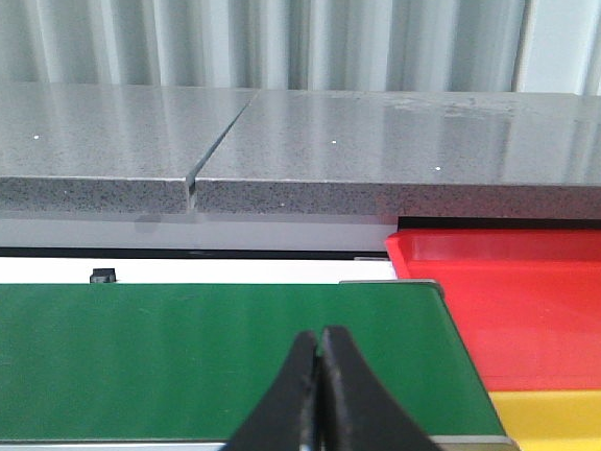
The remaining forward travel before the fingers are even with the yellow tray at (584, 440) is 0.158 m.
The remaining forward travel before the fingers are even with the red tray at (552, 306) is 0.323 m.
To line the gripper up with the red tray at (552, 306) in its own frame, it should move 0.218 m right and 0.164 m down.
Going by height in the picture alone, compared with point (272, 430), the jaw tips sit higher.
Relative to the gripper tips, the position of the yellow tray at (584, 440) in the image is lower.
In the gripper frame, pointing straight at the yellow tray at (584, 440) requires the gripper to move down.
